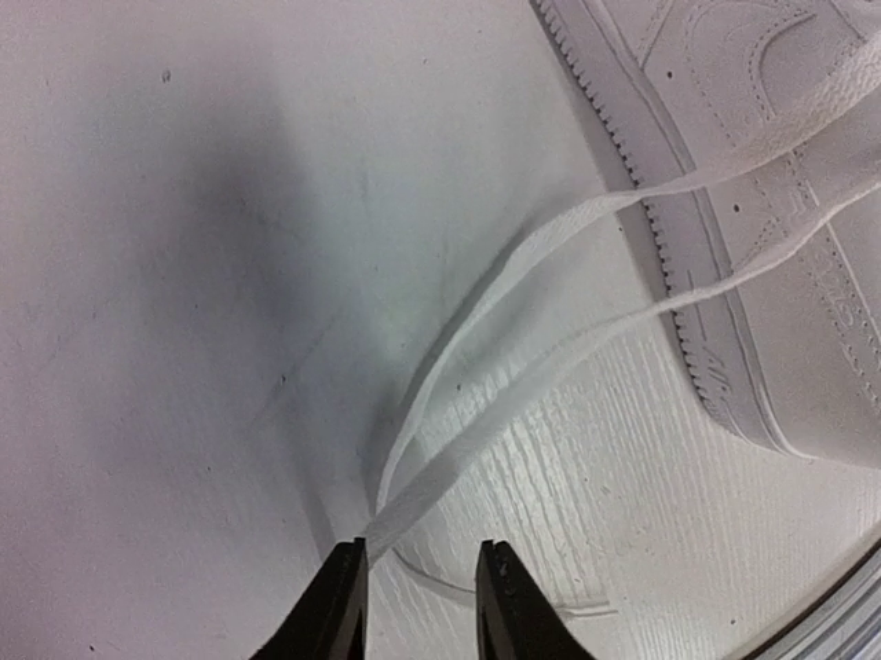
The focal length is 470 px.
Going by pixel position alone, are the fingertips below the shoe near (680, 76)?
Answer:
Yes.
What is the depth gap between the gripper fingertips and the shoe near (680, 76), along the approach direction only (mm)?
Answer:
~63 mm.
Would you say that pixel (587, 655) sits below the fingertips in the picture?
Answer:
Yes.
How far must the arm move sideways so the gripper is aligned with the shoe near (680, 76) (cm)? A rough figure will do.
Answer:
Right 7 cm.
